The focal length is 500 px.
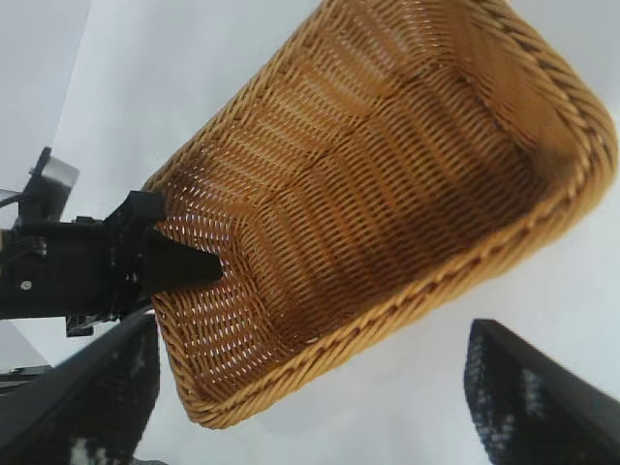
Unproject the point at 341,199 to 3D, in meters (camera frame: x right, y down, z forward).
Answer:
(0.020, -0.016, 0.358)

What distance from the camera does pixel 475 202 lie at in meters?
0.300

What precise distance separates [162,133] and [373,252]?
0.939 ft

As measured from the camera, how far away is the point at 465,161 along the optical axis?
307mm

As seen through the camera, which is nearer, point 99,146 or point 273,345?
point 273,345

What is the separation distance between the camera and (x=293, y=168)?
37.5 cm

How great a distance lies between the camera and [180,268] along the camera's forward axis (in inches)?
12.45

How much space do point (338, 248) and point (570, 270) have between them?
0.478 feet

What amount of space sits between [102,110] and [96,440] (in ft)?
1.860

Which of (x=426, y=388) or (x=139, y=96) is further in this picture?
(x=139, y=96)

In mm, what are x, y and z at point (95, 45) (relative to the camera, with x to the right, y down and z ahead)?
(-272, -220, 625)

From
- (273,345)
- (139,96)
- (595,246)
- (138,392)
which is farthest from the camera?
(139,96)

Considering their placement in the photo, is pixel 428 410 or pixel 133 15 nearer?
pixel 428 410

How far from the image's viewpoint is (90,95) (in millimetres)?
611

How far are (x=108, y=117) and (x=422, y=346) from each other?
452 millimetres

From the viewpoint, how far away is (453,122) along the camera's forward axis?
316 mm

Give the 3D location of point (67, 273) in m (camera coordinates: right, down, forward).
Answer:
(-0.135, 0.029, 0.276)

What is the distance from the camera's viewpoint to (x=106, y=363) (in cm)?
9.3

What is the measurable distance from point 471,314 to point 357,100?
6.32 inches

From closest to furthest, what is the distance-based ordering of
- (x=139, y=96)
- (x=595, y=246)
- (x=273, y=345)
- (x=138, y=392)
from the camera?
1. (x=138, y=392)
2. (x=595, y=246)
3. (x=273, y=345)
4. (x=139, y=96)

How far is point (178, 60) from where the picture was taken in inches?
20.29

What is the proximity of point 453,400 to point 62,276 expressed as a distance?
234 millimetres

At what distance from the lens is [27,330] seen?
60.6 centimetres
